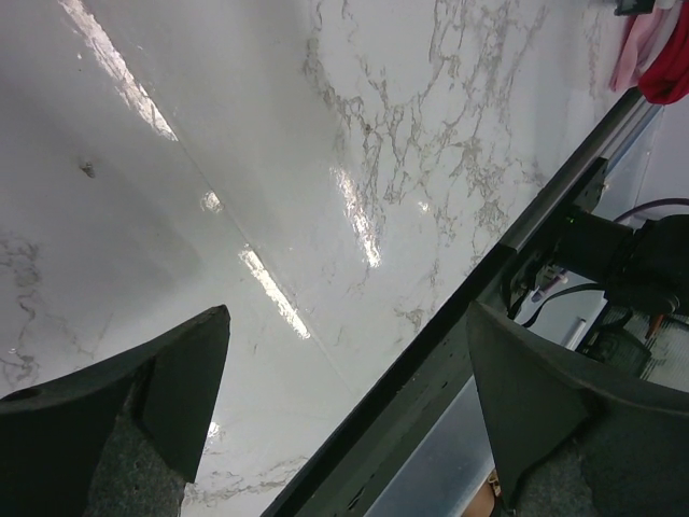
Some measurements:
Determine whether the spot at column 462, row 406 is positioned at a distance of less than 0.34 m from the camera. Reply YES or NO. NO
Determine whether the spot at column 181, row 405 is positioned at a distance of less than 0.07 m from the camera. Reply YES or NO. NO
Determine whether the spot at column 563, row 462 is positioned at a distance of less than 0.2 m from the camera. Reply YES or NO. YES
